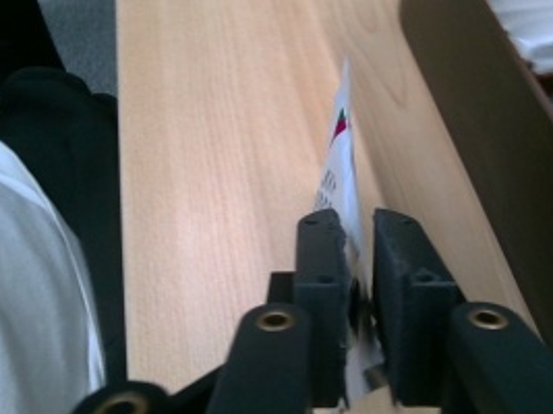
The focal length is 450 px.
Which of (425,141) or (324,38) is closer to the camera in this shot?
(425,141)

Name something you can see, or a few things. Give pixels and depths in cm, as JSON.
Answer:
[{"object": "tray wall", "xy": [502, 154], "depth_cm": 13.8}]

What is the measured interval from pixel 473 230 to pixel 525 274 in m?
0.025

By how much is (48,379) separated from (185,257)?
8.4cm

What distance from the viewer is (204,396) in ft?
0.209

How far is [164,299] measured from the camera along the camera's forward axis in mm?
169

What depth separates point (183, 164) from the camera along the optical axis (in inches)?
7.76

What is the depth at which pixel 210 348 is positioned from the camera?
0.514 ft

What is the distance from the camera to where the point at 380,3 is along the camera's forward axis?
0.741 ft

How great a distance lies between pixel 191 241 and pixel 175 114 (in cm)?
6.6

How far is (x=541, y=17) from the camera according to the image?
5.33 inches

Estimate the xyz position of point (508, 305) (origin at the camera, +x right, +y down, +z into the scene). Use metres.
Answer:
(0.079, 0.033, 0.145)

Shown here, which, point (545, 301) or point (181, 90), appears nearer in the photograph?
point (545, 301)

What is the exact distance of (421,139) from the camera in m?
0.183

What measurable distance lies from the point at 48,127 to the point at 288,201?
17.5cm

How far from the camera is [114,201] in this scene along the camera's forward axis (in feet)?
0.831

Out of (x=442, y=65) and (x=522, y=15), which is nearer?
(x=522, y=15)

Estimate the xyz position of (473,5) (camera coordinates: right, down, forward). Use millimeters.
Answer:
(62, -63, 136)
